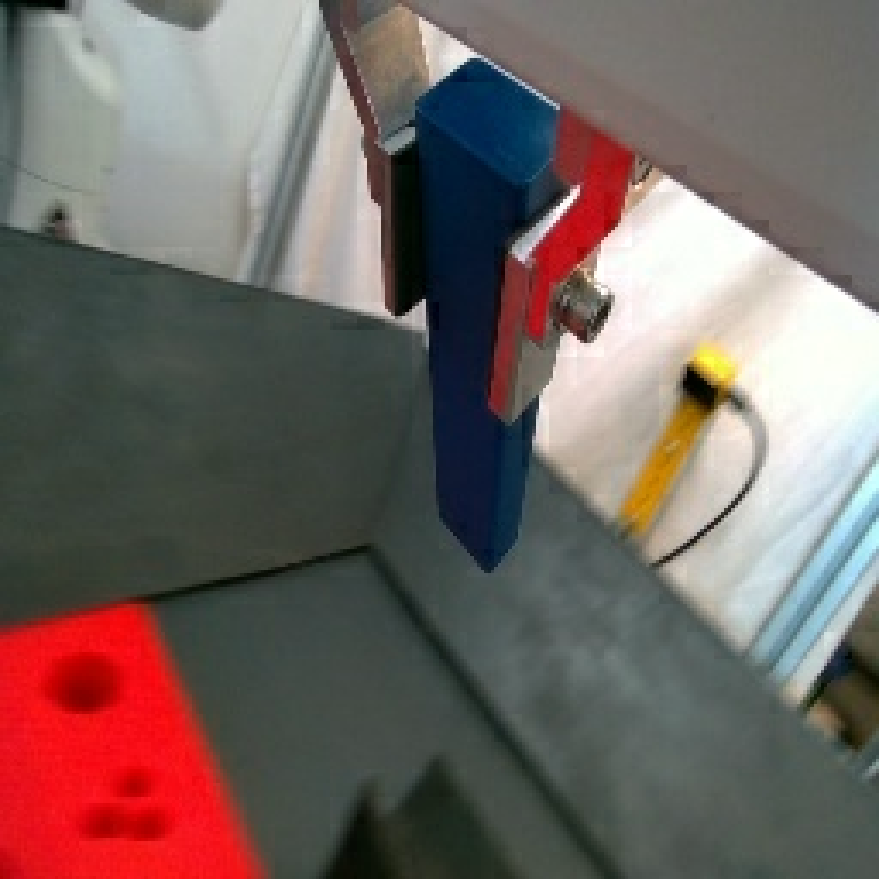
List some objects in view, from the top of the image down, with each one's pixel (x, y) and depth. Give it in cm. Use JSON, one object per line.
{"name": "yellow device", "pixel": [709, 375], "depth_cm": 55.6}
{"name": "red block with holes", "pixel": [108, 770], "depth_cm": 27.8}

